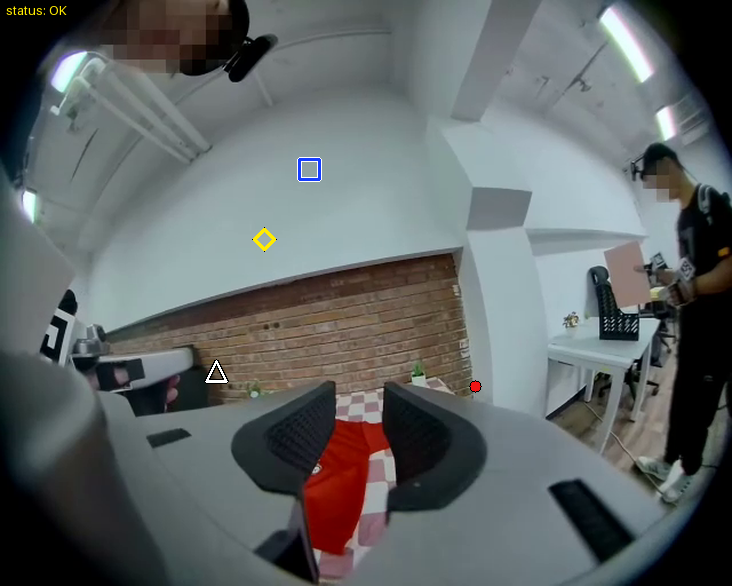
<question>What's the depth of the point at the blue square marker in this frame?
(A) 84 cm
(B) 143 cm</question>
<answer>A</answer>
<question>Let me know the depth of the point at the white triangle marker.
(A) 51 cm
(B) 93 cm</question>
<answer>B</answer>
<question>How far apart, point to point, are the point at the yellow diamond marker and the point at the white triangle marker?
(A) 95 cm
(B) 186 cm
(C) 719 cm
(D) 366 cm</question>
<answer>A</answer>
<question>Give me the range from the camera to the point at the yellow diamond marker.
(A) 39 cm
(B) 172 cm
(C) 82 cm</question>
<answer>C</answer>
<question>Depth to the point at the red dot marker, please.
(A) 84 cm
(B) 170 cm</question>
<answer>A</answer>
